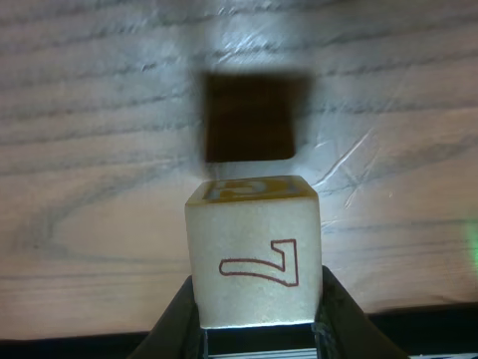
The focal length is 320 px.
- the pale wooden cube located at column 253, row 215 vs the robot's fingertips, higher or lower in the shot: higher
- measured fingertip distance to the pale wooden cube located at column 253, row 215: 32mm
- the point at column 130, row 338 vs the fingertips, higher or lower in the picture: lower
